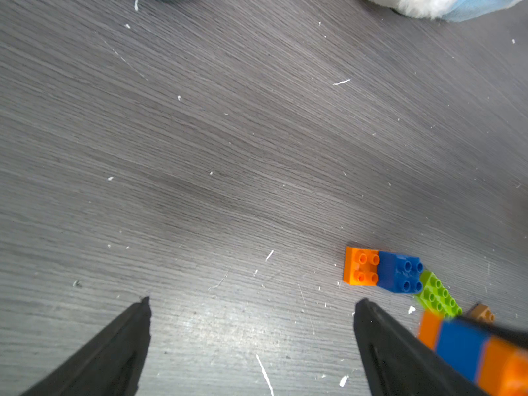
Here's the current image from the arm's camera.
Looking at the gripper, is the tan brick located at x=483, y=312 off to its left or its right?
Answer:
right
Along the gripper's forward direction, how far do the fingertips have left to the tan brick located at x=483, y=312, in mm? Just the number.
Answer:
119
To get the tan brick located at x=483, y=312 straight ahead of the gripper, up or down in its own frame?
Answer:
down
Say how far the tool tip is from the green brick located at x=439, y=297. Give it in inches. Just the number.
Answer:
10
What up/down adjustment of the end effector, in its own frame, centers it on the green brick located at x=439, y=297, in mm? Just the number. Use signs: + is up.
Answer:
-120
